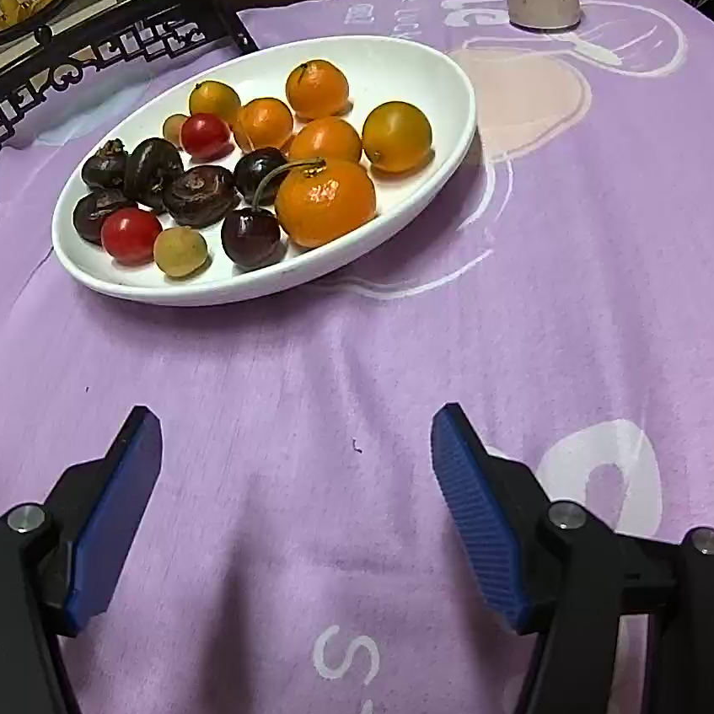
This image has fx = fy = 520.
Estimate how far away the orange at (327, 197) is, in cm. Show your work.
Actual size: about 4.3 cm
Edge pixels: (279, 220), (370, 178)
Size in the image = sqrt((370 - 279)^2 + (220 - 178)^2) = 100 px
Depth = focal length * actual size / size in the image = 520 * 4.3 / 100 = 22.4 cm
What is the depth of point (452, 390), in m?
0.178
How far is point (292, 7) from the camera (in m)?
0.549
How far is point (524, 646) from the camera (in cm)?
11.0
